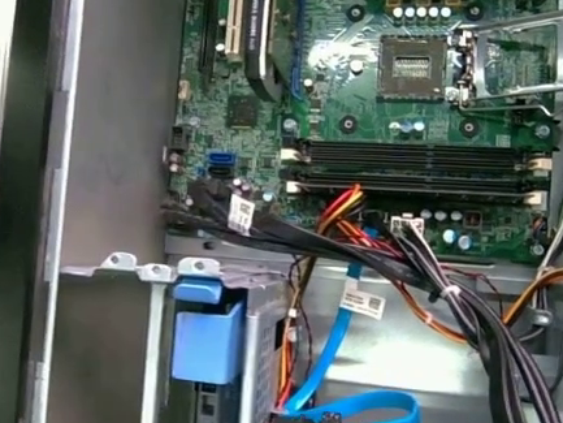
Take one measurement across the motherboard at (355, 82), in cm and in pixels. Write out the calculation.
Actual size ≈ 23.3 cm
Endpoints: (180, 78), (548, 87)
Apparent size = sqrt((548 - 180)^2 + (87 - 78)^2) = 368 px
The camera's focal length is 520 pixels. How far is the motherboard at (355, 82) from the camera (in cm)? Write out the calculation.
Depth = focal length * actual size / apparent size = 520 * 23.3 / 368 = 32.9 cm
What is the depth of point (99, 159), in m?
0.260
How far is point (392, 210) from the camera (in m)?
0.317
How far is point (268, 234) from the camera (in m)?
0.268
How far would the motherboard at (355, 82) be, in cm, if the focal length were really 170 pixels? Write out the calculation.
Depth = focal length * actual size / apparent size = 170 * 23.3 / 368 = 10.8 cm
